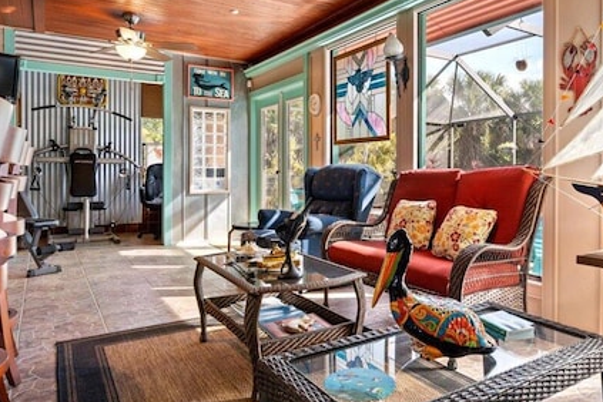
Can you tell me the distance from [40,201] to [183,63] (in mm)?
3887

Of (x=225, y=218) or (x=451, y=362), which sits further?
(x=225, y=218)

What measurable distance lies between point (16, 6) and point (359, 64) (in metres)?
3.42

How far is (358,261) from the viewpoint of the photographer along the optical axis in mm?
3000

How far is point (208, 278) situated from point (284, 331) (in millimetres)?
2018

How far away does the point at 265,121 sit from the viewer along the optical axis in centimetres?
697

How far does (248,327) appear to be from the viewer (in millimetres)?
2089

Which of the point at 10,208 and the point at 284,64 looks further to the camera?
the point at 284,64

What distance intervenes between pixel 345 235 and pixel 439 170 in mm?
835

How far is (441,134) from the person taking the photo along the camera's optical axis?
12.6 ft

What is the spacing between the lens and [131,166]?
362 inches

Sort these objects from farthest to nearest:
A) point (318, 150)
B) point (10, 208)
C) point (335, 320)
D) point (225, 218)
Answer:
point (225, 218) > point (318, 150) > point (10, 208) > point (335, 320)

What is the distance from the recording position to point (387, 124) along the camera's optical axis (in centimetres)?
432

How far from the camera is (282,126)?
643 centimetres

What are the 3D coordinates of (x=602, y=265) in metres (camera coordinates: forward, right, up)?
(1.90, 1.28, -0.28)

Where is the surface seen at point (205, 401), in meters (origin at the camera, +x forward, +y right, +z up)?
(2.13, -0.40, -0.85)

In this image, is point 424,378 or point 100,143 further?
point 100,143

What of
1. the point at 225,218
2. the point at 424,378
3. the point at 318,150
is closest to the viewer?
the point at 424,378

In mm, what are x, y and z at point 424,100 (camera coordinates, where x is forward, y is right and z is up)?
(3872, 1048, 857)

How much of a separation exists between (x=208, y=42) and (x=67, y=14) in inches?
62.4

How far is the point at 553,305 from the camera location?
2742 mm

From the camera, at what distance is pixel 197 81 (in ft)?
22.3

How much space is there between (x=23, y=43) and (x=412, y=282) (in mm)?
6346
